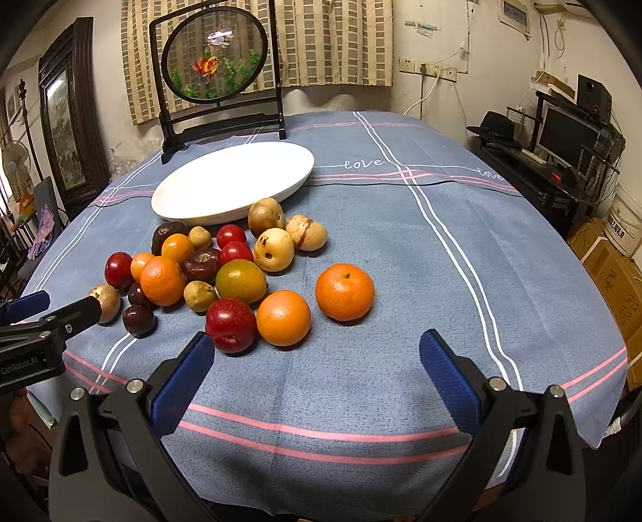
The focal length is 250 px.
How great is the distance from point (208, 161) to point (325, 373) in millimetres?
425

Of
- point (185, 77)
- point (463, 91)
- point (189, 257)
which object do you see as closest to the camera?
point (189, 257)

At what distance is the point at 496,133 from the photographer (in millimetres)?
874

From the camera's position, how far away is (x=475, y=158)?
1.417 feet

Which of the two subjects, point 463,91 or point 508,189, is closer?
point 508,189

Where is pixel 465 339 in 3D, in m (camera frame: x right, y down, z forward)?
(0.112, 0.058, 0.156)

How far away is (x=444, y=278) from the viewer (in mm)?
203

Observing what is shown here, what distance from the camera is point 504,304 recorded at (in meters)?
0.174

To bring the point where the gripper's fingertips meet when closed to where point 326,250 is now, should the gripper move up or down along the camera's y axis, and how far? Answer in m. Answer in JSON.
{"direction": "up", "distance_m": 0.048}

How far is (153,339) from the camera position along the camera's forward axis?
0.559ft

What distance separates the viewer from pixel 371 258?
229 mm

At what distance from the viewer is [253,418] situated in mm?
122

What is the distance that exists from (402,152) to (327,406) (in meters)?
0.443

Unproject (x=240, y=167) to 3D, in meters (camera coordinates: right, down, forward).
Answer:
(-0.139, -0.171, 0.408)

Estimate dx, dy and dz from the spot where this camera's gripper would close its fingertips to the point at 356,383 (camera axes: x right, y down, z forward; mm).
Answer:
(23, 40, 11)

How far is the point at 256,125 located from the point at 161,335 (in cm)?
61.0

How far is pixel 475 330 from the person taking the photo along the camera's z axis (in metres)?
0.160

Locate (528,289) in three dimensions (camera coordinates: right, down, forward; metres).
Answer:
(0.214, 0.028, 0.182)

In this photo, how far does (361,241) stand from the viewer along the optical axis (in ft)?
0.814

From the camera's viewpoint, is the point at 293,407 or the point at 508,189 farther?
the point at 508,189

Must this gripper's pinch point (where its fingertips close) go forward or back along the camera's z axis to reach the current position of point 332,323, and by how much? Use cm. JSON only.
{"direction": "forward", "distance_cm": 5.1}

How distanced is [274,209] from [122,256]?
179 millimetres

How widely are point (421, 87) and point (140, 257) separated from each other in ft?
4.628

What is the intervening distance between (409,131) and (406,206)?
1.200 ft

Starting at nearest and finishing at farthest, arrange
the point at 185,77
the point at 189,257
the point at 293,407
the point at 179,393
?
the point at 179,393, the point at 293,407, the point at 189,257, the point at 185,77

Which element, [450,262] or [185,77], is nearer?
[450,262]

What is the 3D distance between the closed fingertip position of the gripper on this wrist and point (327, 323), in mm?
52
